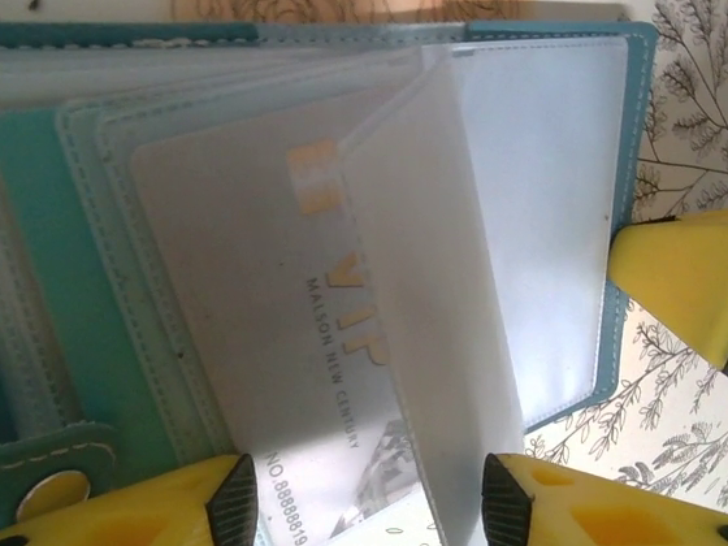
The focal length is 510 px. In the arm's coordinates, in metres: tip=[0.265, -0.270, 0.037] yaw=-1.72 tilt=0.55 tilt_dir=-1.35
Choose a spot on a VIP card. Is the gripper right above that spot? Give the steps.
VIP card: pixel (265, 369)
Going straight down, the gripper lands at: (331, 437)
Gap right in the picture ≈ -0.014 m
Gap up in the picture ≈ 0.019 m
Picture right, in the arm's axes = (cos(yaw), sin(yaw)) = (cos(-1.72), sin(-1.72)) = (-0.149, -0.989)
Picture up, in the arm's axes = (-sin(yaw), cos(yaw)) = (0.989, -0.149)
Move = gap right × picture right + gap up × picture up = -0.014 × (-0.149, -0.989) + 0.019 × (0.989, -0.149) = (0.021, 0.011) m
Target = tip + move = (0.265, -0.270) + (0.021, 0.011) = (0.286, -0.259) m
Length of the move = √(0.021² + 0.011²) = 0.024 m
Lined up (within 0.02 m)? 0.024 ≥ 0.02, so no
